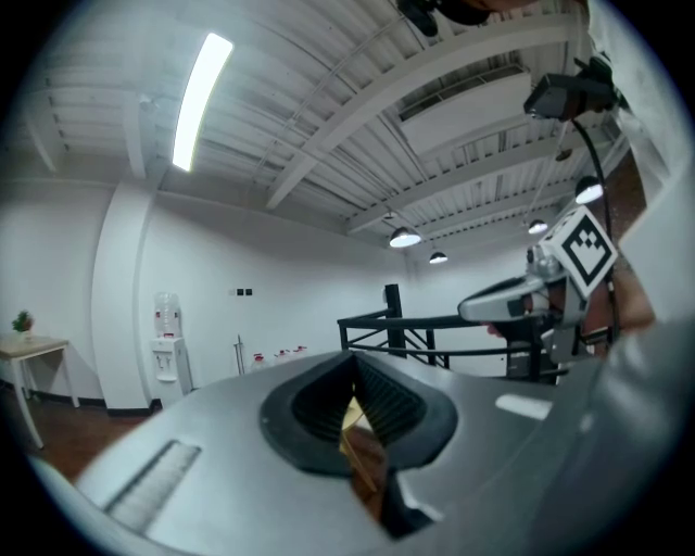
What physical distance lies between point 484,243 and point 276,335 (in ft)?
21.287

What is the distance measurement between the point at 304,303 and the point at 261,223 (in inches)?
57.02

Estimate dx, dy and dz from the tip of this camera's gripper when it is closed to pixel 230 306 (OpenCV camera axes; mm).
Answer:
(-1498, 344, 1688)

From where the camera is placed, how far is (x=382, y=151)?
181.1cm

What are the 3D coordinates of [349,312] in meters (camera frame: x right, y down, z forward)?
(0.022, 0.773, 3.383)

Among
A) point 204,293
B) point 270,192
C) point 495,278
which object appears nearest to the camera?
point 204,293

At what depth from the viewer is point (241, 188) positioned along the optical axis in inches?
78.36

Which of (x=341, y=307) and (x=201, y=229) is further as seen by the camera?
(x=341, y=307)

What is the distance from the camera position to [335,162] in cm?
192.5

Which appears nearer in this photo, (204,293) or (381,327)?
(381,327)

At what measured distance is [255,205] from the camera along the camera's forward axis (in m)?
2.145

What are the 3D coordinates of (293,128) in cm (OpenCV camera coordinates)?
(-57.2, -155.1, 132.7)

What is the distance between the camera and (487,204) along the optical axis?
10.408 ft

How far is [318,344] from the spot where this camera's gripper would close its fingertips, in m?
2.861

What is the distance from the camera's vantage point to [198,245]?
157.1cm

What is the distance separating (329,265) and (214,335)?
87.78 inches

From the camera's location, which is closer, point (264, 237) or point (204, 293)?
point (204, 293)

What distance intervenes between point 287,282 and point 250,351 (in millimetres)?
1128

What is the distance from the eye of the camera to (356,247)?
3.939m

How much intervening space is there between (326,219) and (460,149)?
264.4 centimetres

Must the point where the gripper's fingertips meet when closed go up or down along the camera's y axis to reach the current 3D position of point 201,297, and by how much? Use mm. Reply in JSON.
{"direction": "down", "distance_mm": 201}

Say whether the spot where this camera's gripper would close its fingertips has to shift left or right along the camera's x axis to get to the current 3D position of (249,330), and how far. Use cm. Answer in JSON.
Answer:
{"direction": "left", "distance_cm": 131.8}

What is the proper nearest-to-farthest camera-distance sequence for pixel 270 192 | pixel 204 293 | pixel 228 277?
pixel 204 293 → pixel 228 277 → pixel 270 192

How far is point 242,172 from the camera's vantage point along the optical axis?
1763 mm

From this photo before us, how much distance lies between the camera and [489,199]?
9.686ft

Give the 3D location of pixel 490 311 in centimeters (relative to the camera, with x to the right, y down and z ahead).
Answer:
(14.9, 3.7, 13.8)

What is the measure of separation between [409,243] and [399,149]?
1488 mm
